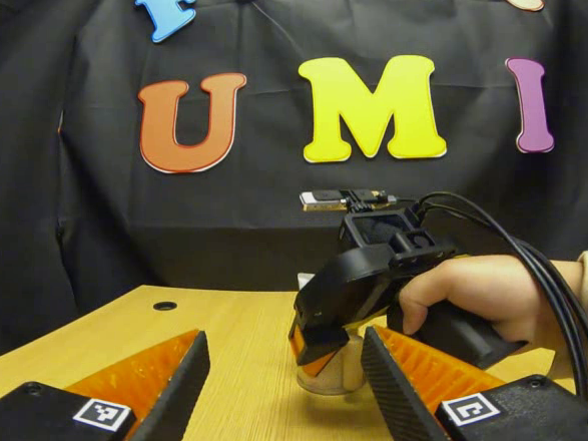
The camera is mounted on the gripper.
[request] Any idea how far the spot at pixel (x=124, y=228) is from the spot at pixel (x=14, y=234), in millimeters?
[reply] Roughly 320 mm
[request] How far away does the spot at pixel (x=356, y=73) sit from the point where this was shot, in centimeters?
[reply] Roughly 70.2 cm
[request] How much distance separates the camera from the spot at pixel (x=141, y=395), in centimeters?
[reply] Roughly 8.7 cm
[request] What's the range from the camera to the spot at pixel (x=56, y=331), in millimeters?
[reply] Roughly 458 mm
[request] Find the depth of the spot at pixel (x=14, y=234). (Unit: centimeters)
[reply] Roughly 58.9 cm
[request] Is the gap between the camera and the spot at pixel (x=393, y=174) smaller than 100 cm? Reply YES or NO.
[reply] YES
